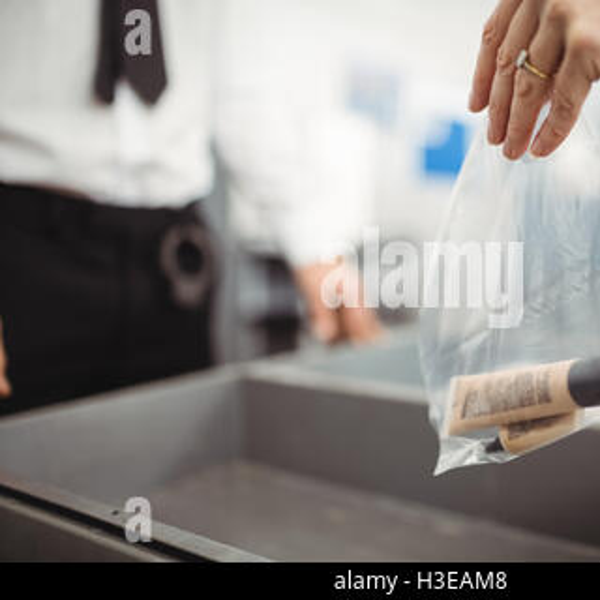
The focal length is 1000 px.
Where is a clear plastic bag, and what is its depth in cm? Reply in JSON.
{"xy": [537, 306], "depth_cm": 58.8}
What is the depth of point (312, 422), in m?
0.857
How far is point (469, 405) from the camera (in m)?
0.597
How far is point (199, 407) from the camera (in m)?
0.867
